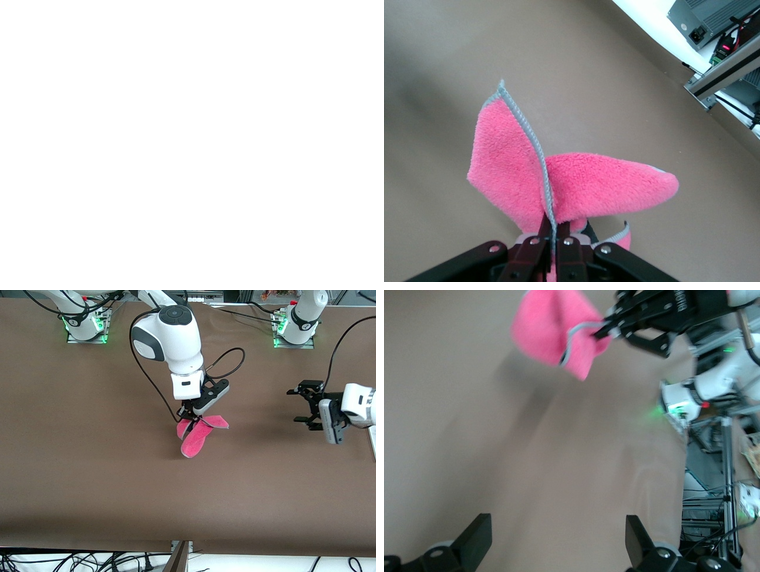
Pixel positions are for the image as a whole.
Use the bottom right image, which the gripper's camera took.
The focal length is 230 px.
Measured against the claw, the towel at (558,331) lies left.
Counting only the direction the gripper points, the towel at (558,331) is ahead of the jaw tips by 22.9 centimeters.
